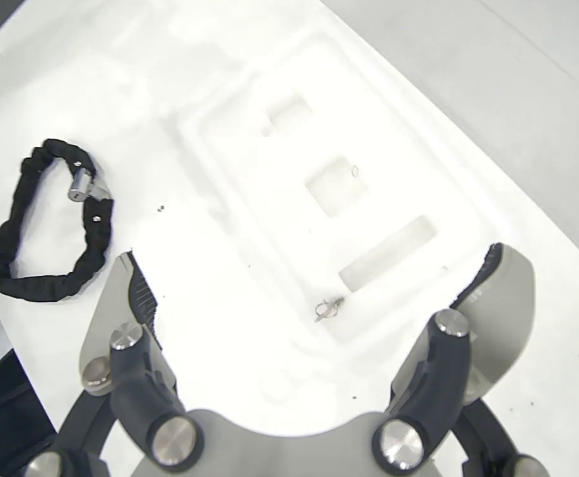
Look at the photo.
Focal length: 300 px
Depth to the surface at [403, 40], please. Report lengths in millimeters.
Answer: The surface at [403, 40] sits about 350 mm away.
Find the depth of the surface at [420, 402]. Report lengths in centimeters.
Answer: Estimated at 6.7 cm.
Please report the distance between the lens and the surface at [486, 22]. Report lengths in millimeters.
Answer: Roughly 331 mm from the viewpoint.
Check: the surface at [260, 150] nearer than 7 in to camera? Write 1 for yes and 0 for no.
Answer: 0
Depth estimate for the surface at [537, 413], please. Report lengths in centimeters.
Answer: I'd say 26.9 cm.
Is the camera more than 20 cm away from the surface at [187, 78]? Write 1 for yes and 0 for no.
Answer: 1
